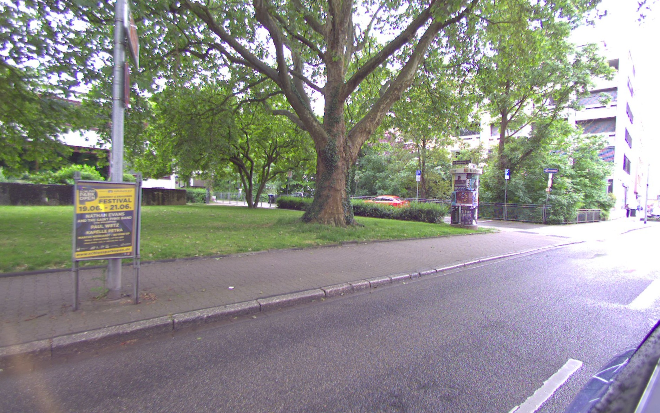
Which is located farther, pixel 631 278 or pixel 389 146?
pixel 389 146

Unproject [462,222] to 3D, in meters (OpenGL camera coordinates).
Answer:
(6.19, -0.70, -16.47)

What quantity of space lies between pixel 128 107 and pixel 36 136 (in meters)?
10.9

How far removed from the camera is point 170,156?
2108 cm

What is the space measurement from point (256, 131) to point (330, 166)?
46.3ft

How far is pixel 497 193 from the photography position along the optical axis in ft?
84.6

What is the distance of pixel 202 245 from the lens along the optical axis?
8.07m

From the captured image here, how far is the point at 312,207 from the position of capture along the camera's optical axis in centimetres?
1240

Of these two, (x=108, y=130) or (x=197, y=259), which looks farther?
(x=108, y=130)

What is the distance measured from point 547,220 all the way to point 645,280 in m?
17.6

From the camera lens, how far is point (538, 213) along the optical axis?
2316cm

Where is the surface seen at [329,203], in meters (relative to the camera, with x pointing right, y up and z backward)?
(-0.02, 0.09, -12.21)

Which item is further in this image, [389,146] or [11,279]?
[389,146]

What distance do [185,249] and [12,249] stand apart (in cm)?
300

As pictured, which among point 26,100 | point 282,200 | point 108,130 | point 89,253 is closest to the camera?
point 89,253

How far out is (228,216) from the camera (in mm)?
16378

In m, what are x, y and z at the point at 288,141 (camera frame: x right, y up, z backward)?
(-3.09, 4.62, -25.91)

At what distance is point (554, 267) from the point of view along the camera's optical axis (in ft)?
27.7

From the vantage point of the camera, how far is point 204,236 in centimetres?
939

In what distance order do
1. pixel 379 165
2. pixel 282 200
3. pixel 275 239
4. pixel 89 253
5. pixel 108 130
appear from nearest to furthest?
pixel 89 253, pixel 275 239, pixel 108 130, pixel 282 200, pixel 379 165

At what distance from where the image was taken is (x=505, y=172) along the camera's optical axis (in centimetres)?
2581

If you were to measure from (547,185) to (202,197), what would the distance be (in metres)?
29.0

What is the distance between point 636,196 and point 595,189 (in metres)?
33.8
